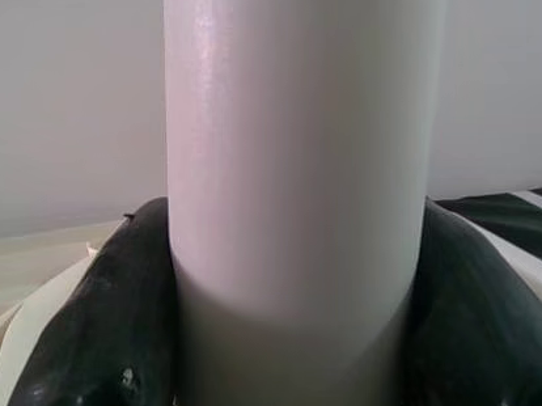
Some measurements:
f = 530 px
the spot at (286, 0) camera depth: 5.5 cm
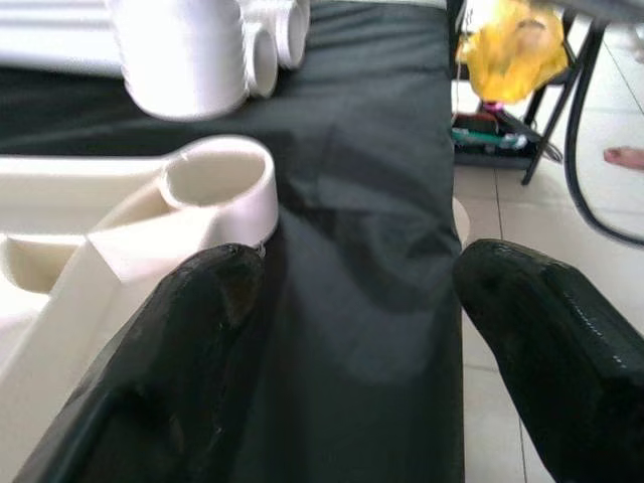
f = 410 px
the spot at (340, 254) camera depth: 23.3 cm
